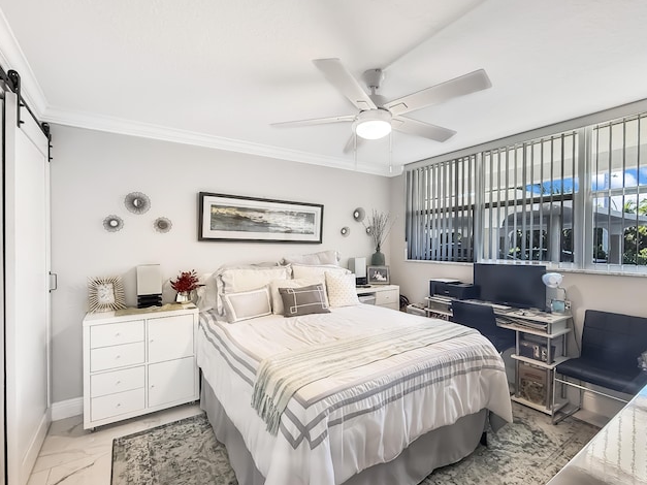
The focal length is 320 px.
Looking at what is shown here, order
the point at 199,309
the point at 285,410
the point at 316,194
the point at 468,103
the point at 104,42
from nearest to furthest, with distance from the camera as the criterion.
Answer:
the point at 285,410 < the point at 104,42 < the point at 468,103 < the point at 199,309 < the point at 316,194

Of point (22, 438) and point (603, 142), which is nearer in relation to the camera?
point (22, 438)

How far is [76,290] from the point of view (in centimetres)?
272

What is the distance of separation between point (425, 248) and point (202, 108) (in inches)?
124

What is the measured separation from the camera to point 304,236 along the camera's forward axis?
394cm

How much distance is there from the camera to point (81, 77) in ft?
6.97

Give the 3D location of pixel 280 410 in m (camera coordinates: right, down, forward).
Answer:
(-0.20, 0.77, 1.46)

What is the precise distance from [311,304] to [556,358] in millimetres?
2209

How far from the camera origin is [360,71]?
6.60 ft

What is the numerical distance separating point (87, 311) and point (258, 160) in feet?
7.20

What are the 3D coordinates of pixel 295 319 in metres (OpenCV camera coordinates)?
(-0.24, 0.67, 2.74)

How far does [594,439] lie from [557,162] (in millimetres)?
3021

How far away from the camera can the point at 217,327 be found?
2.53 meters

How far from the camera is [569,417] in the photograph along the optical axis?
8.71ft

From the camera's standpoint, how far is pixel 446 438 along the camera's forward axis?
1994 millimetres

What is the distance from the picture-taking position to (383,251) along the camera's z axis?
4.75 meters

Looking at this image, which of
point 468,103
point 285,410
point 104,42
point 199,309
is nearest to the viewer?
point 285,410

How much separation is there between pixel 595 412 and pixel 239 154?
13.5ft

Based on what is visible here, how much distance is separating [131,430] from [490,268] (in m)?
3.59

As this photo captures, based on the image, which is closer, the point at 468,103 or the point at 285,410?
the point at 285,410

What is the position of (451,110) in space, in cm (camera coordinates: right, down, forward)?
(107, -110, 264)

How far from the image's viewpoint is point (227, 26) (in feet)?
5.29

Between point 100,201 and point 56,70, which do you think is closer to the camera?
point 56,70
